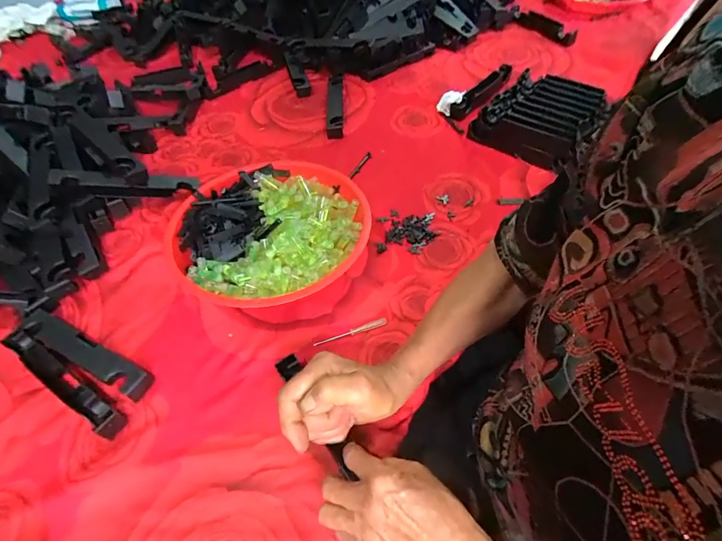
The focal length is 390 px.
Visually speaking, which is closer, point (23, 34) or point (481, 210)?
point (481, 210)

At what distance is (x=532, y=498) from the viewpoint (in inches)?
11.79

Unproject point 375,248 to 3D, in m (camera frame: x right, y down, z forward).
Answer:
(0.021, -0.032, 0.561)

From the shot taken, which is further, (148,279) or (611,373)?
(148,279)

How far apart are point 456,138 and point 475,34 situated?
422 millimetres

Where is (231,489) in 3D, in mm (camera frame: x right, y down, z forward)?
(-121, 206, 369)

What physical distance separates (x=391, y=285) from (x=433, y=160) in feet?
0.906

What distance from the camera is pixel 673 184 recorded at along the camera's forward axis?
0.215 metres

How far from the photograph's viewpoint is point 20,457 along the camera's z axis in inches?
15.95

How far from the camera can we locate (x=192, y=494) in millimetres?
368

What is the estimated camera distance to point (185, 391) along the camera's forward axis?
435mm

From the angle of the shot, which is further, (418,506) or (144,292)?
(144,292)

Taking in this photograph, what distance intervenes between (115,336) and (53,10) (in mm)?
1367

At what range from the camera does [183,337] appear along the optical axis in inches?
18.91

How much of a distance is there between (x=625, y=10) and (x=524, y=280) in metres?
0.988

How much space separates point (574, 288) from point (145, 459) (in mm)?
413

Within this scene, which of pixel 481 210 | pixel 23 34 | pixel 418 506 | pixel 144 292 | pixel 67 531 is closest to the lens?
pixel 418 506

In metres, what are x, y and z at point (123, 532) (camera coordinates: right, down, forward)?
(-0.214, 0.237, 0.354)

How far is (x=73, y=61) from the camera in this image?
1.085 meters

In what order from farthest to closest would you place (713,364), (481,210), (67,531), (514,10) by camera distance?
(514,10)
(481,210)
(67,531)
(713,364)

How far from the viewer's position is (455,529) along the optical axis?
0.922 ft

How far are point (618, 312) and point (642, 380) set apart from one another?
0.130ft

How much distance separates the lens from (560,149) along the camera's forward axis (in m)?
0.673
